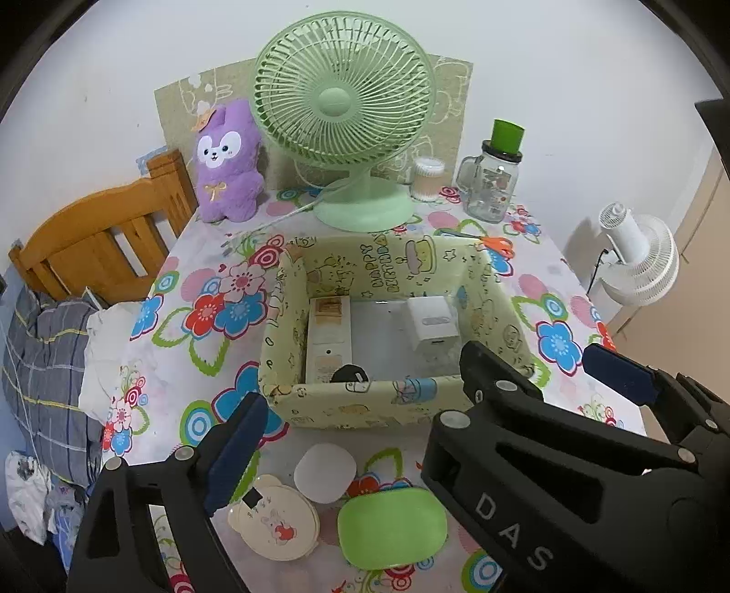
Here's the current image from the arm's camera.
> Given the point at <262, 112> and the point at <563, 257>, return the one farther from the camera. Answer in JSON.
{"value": "point at <563, 257>"}
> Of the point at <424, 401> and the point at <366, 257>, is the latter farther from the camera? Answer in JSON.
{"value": true}
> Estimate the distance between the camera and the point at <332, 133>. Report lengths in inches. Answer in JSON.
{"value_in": 10.5}
